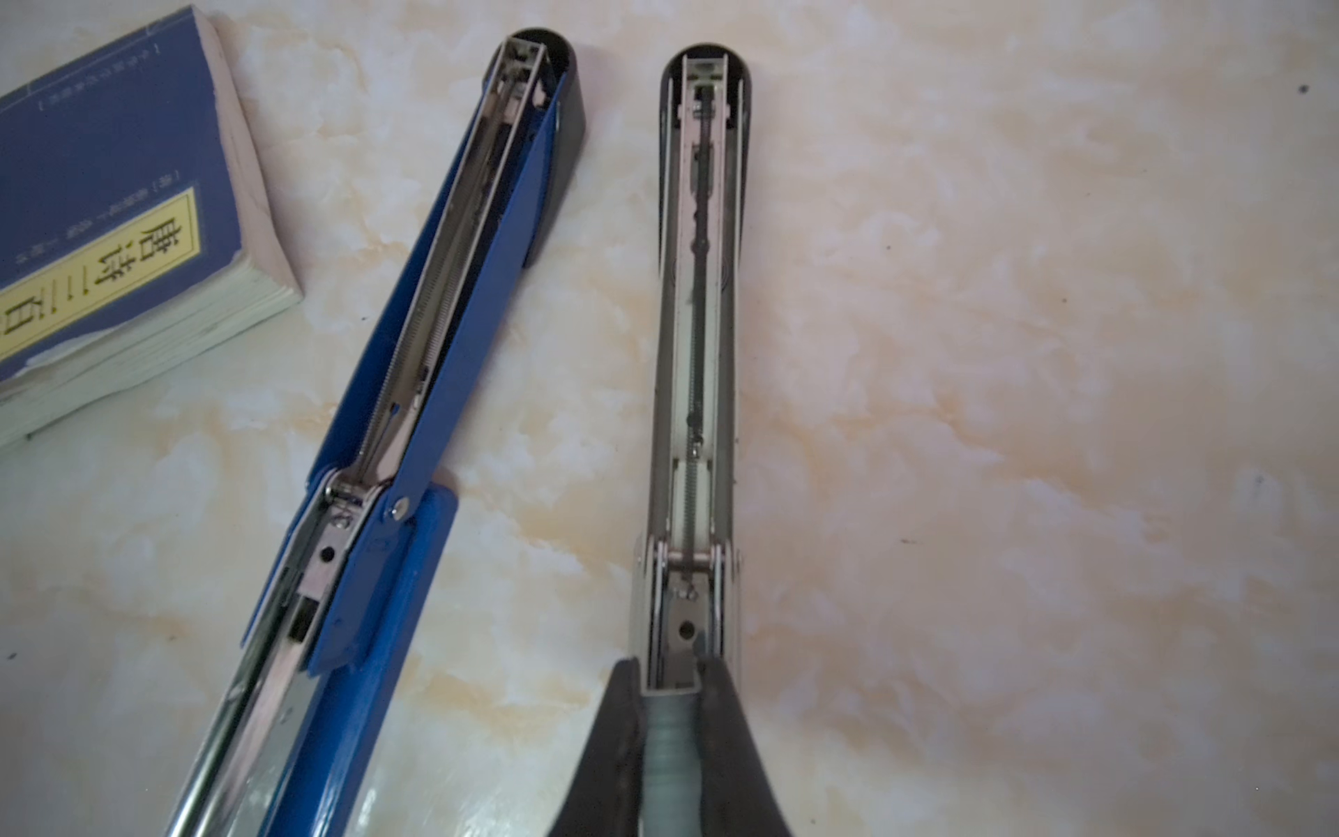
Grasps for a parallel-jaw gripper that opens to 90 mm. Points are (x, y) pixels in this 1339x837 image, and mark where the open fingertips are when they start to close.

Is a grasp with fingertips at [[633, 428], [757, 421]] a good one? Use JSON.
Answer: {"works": true}

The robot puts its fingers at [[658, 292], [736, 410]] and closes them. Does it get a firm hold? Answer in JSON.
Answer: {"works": false, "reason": "too_narrow"}

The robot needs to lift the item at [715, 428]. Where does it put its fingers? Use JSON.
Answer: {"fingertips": [[626, 349], [767, 350]]}

